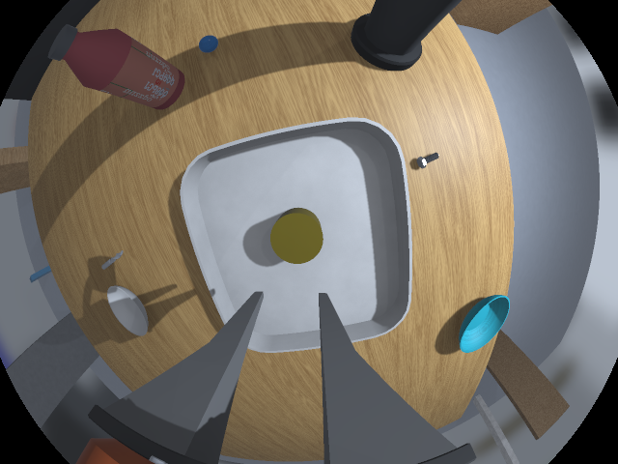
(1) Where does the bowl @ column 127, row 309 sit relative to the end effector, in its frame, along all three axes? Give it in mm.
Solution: Left by 341 millimetres, then down by 149 millimetres, then forward by 117 millimetres.
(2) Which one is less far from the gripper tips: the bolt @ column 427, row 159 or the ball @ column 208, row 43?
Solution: The bolt.
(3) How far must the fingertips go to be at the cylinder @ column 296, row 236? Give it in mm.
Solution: 88 millimetres.
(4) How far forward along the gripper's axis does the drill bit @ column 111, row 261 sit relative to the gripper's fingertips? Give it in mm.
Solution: 115 millimetres.
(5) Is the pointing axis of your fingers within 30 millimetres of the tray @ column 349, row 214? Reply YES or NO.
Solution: NO.
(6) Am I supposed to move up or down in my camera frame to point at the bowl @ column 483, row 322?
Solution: Down.
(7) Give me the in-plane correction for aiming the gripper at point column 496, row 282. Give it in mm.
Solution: Right by 354 millimetres, then down by 91 millimetres.
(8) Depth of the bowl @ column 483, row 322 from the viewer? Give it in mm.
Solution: 278 millimetres.
